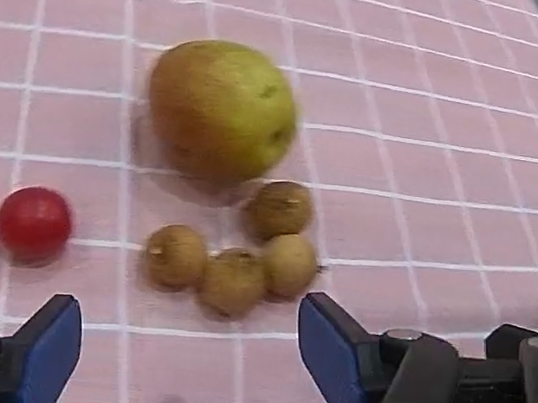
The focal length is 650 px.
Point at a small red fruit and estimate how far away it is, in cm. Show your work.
Pixel: (33, 223)
Opposite edges: (33, 187), (33, 263)
Apparent size = 263 - 187 = 76 px
Physical size ≈ 3.0 cm
Depth = focal length * physical size / apparent size = 650 * 3.0 / 76 = 25.7 cm
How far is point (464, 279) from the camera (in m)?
0.306
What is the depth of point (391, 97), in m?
0.368
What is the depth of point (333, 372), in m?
0.114
